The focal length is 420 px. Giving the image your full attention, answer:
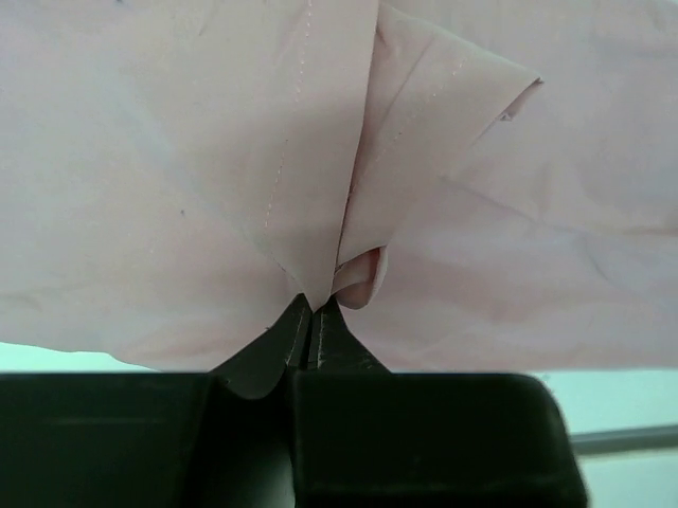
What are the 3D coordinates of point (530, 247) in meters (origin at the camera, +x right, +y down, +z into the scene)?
(0.135, -0.007, 0.280)

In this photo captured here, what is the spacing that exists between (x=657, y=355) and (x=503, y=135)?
0.740 ft

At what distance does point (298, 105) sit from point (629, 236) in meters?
0.227

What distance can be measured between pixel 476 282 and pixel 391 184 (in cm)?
9.9

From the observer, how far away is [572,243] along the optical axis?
10.90 inches

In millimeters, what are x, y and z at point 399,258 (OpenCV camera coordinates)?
(47, 0, 284)

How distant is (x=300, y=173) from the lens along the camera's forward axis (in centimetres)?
24.8

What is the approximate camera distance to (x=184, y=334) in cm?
29.3

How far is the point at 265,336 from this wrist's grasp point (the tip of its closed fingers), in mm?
48

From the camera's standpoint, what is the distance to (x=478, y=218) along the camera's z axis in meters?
0.274

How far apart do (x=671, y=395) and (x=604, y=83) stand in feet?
0.970

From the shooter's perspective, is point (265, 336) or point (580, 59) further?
point (580, 59)

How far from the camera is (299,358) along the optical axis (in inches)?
3.54

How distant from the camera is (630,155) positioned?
24.9 cm

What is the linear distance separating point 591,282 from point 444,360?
11.8 cm

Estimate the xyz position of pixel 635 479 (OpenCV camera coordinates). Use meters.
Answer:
(0.302, 0.220, 0.408)

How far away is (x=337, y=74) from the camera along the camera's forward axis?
0.750ft

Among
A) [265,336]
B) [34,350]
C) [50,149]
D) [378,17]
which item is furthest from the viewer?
[34,350]

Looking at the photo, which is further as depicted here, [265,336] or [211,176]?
[211,176]

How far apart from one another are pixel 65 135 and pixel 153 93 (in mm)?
64

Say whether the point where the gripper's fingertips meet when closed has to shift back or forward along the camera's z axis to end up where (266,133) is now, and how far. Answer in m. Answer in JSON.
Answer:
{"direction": "forward", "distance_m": 0.094}

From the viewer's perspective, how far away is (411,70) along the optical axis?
22.9 centimetres

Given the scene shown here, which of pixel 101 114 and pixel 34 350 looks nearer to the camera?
pixel 101 114

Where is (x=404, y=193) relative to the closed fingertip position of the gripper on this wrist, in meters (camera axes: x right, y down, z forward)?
(0.050, -0.057, 0.107)

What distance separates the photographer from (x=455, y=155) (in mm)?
251

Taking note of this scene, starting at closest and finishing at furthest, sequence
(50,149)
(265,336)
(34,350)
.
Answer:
(265,336) < (50,149) < (34,350)

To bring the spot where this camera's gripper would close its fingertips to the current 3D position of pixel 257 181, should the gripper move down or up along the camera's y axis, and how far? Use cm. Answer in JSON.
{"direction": "up", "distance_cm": 6.3}
